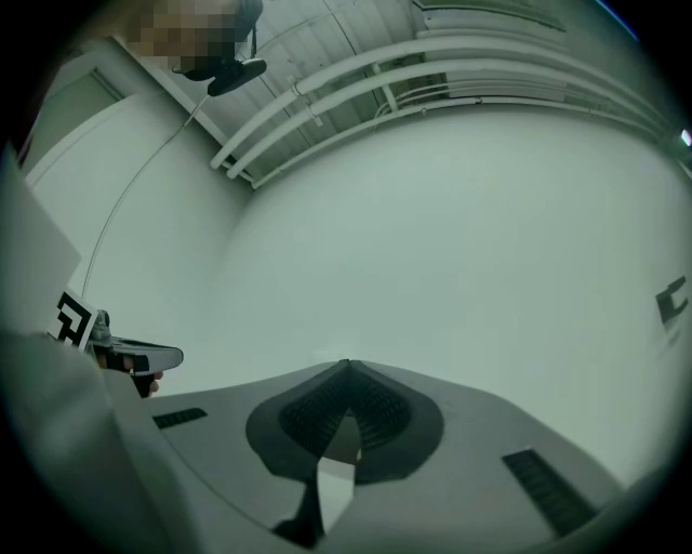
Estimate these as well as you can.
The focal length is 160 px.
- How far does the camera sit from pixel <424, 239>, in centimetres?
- roughly 43.7 centimetres
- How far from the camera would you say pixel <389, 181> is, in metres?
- roughly 0.622 metres
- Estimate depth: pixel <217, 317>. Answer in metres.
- roughly 0.757 metres
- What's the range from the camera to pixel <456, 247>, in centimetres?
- roughly 38.5 centimetres
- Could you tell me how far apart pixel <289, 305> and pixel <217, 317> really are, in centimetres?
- roughly 57.4 centimetres
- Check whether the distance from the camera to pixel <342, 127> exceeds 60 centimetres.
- yes
